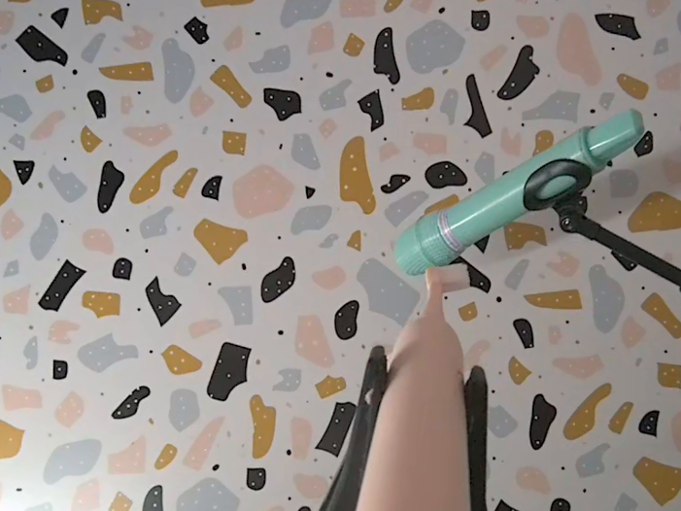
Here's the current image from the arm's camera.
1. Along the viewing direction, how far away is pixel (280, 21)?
roughly 74.0 cm
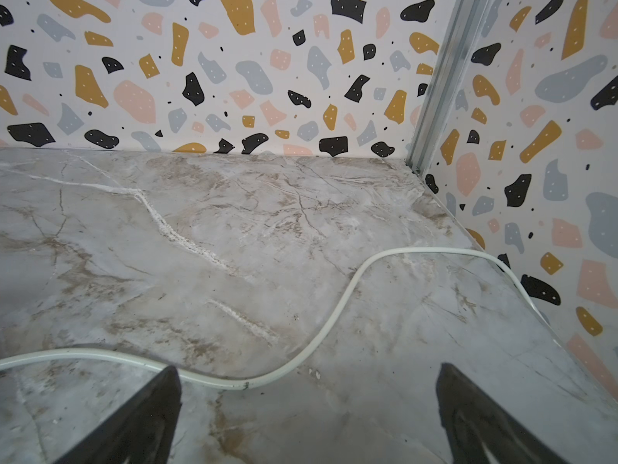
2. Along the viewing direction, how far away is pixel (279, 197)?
roughly 35.0 cm
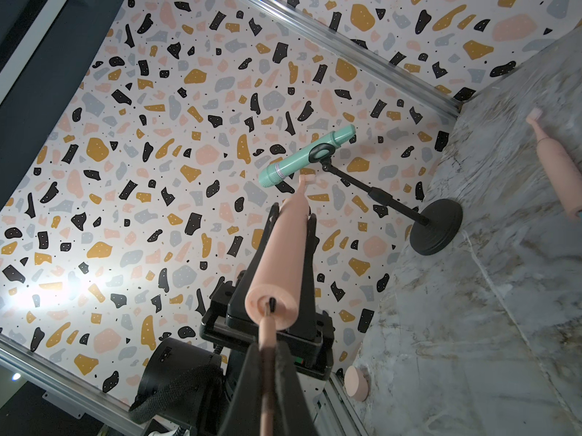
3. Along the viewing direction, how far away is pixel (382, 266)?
roughly 66.4 cm
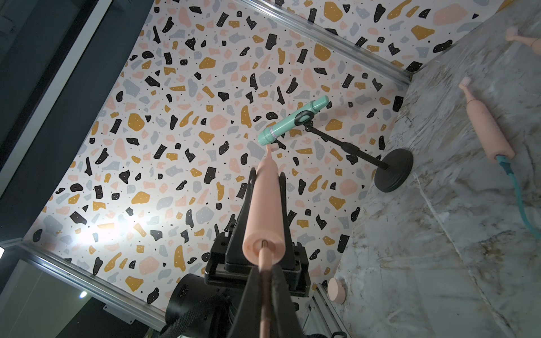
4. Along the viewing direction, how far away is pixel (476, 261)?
roughly 25.5 cm
